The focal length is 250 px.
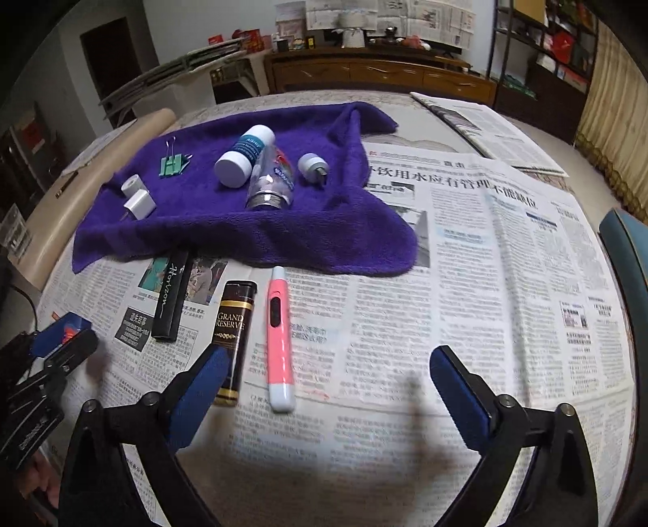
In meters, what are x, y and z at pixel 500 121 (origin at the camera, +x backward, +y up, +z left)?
(-0.330, 0.304, -0.335)

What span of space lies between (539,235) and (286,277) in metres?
0.235

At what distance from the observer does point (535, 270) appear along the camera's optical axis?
15.5cm

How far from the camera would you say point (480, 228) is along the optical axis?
0.182 metres

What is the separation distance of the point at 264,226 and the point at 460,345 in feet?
0.471

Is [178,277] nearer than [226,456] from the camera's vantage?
No

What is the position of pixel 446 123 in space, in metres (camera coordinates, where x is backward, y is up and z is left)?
(-0.304, 0.239, -0.183)

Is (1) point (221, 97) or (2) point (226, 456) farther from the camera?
(1) point (221, 97)

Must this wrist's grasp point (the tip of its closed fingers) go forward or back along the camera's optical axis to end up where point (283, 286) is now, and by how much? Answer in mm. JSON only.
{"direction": "forward", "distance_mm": 21}

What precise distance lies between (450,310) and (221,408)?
0.509ft

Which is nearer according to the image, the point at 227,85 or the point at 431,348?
the point at 431,348

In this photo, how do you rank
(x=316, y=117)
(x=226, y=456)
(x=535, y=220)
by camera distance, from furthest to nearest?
(x=316, y=117)
(x=535, y=220)
(x=226, y=456)

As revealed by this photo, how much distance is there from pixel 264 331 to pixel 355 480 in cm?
10.4

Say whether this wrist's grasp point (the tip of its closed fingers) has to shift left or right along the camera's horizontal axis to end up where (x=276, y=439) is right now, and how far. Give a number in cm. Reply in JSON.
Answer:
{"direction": "left", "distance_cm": 3.0}

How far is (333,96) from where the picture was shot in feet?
1.240

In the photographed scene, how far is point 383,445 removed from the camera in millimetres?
109

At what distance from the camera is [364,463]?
0.342ft

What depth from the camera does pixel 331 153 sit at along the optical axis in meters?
0.244

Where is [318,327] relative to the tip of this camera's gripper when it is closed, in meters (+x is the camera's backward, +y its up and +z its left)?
(-0.020, 0.006, 0.007)

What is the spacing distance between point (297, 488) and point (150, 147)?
45.2 cm

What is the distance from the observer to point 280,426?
0.387 feet

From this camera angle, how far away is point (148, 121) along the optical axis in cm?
37.3

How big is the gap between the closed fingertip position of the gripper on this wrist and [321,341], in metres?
0.016

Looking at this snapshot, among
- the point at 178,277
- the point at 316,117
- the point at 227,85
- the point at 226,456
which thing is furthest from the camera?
the point at 227,85

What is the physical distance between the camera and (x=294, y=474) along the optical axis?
103 mm

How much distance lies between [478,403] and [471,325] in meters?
0.086

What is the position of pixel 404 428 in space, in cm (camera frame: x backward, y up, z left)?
(-11.3, -8.2, -4.1)
